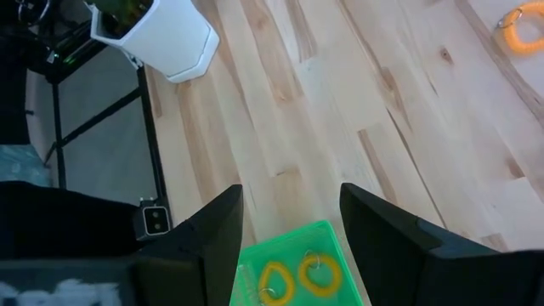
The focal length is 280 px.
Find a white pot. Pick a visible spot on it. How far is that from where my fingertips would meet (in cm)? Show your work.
Where the fingertips would meet: pixel (297, 199), depth ≈ 10.9 cm
White pot: pixel (172, 38), depth ≈ 39.7 cm
Forward = object depth - fingertip depth = 39.7 - 10.9 = 28.8 cm
Right of the fingertips ≈ -15.1 cm
Down from the fingertips ≈ -18.2 cm
Total distance = sqrt(forward^2 + right^2 + down^2) = sqrt(28.8^2 + (-15.1)^2 + (-18.2)^2) = 37.3 cm
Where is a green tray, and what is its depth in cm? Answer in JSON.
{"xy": [284, 249], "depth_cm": 35.7}
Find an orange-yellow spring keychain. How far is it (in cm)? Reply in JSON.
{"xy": [511, 34], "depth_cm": 29.7}
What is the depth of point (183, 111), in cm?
48.2
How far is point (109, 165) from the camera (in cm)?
180.3
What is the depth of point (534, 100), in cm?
28.0
